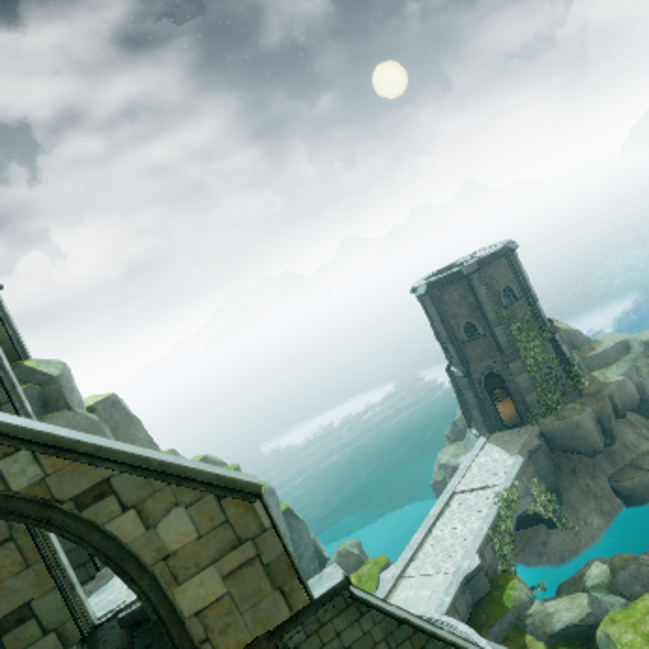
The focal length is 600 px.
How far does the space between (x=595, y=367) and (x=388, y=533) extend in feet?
65.2

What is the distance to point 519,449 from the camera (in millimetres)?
31308

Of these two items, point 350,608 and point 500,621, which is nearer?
point 350,608

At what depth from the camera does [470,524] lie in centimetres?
2731

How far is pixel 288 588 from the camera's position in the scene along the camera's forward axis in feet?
37.1

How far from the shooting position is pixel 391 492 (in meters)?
61.4

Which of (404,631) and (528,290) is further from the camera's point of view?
(528,290)

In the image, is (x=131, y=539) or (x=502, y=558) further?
(x=502, y=558)

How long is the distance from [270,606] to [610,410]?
88.0 feet

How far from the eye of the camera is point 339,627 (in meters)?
11.5

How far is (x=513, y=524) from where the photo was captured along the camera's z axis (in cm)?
2734

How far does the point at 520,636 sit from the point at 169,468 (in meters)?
17.3

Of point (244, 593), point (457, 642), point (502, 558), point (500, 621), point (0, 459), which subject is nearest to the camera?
point (0, 459)

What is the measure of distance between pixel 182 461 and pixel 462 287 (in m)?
25.5

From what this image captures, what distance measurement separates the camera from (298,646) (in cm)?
1132

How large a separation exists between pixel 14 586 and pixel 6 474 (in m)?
5.14

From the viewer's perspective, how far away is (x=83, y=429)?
21661 millimetres

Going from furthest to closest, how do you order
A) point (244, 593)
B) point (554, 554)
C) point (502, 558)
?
point (554, 554) > point (502, 558) > point (244, 593)

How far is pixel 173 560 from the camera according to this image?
10.9 metres

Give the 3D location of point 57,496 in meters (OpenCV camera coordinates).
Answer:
(-4.05, 2.61, 10.46)

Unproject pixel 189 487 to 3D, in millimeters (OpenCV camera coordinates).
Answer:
(-2141, 2678, 10923)

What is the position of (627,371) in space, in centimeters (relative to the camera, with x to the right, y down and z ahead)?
(1899, 289, 3530)

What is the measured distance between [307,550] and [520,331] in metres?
16.2
